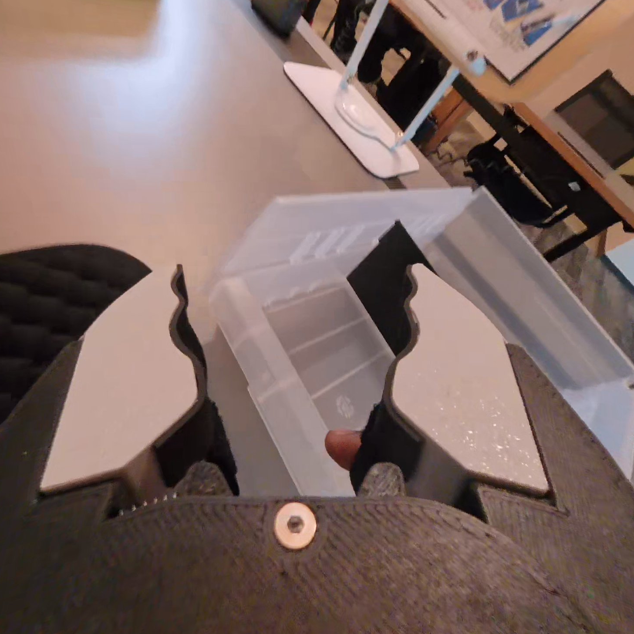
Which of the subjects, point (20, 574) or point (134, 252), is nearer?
point (20, 574)

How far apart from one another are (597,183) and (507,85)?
1.249 m

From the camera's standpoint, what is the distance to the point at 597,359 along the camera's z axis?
333 millimetres

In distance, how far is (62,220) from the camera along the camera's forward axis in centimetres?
20.2

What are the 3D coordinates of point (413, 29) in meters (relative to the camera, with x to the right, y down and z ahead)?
(0.439, -1.345, 1.542)

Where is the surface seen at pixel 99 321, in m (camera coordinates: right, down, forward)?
(-0.059, 0.001, 0.090)

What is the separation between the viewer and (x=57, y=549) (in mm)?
51

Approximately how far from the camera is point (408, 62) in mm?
1777

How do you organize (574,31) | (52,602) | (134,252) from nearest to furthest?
(52,602), (134,252), (574,31)

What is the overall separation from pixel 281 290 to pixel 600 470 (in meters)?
0.208

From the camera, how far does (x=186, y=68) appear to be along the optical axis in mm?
345

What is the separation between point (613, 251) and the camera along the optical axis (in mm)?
3825

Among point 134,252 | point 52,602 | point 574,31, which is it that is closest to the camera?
point 52,602

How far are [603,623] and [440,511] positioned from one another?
0.021m

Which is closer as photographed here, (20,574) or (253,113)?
(20,574)

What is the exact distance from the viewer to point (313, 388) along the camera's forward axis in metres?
0.253

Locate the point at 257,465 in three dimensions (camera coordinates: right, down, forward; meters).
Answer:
(-0.036, 0.082, 0.206)

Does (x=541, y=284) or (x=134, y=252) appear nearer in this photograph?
(x=134, y=252)

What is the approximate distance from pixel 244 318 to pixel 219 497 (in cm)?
13.4

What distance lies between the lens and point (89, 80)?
0.862ft

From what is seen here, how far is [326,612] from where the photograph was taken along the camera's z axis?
1.81 inches

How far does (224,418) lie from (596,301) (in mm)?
3756

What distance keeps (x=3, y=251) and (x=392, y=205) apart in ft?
0.775
